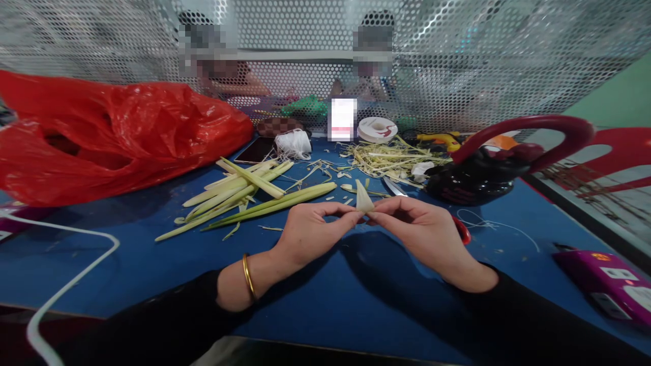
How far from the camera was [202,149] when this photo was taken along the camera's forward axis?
341 mm

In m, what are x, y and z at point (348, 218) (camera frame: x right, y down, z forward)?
(0.032, 0.056, 0.189)

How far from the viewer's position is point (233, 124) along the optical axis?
0.398 metres

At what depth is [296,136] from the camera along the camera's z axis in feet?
1.317

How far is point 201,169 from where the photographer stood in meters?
0.400

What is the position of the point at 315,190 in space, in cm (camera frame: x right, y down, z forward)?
(-1.3, 2.2, 31.8)

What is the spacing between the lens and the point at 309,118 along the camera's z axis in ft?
1.788

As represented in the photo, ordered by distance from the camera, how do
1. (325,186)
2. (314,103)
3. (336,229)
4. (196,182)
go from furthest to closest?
(314,103), (196,182), (325,186), (336,229)

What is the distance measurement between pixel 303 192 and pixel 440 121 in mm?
483

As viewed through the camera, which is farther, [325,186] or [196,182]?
[196,182]

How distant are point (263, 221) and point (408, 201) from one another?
0.769ft

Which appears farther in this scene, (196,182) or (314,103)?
(314,103)

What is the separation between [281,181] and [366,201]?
0.742 feet

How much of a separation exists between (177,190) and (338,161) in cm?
38.2

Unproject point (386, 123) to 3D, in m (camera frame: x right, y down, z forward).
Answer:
(0.192, -0.235, 0.467)

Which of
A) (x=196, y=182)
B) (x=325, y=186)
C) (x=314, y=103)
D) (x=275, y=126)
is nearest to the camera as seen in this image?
(x=325, y=186)

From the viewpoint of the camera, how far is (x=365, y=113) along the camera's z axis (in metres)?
0.495

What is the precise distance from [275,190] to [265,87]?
989 mm

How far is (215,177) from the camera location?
386 millimetres

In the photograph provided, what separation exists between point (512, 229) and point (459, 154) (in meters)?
0.209

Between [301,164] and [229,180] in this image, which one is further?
[301,164]

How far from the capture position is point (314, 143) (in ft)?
1.624

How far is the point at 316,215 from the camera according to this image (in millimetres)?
180
